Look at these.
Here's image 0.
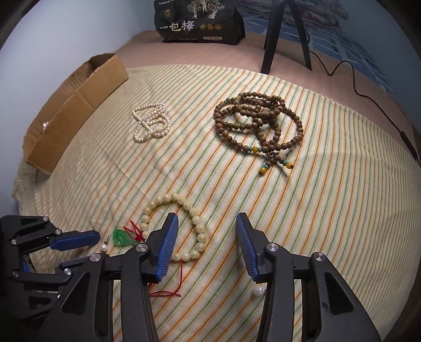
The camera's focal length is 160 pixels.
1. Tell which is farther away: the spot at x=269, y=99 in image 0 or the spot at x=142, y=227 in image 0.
The spot at x=269, y=99 in image 0
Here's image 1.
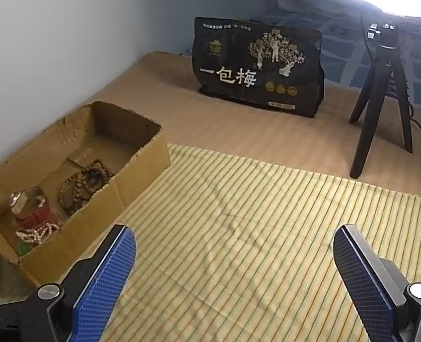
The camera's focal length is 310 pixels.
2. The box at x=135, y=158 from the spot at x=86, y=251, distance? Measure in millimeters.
124 millimeters
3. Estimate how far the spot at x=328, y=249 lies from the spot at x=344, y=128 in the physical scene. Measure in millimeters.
233 millimeters
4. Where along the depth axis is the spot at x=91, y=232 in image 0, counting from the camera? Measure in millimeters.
127 millimeters
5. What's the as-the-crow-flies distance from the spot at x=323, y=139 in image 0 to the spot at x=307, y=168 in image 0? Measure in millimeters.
50 millimeters
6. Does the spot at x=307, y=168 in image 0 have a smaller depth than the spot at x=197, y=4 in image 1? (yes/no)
Yes
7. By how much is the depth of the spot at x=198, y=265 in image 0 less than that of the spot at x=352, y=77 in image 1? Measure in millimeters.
488 millimeters
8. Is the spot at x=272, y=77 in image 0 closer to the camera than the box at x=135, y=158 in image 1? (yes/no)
Yes
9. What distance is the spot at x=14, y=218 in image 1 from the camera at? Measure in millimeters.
366 millimeters
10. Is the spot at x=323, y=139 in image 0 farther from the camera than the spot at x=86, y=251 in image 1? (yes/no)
No
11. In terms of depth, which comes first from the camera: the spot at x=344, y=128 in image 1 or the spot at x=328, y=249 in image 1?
The spot at x=328, y=249 in image 1
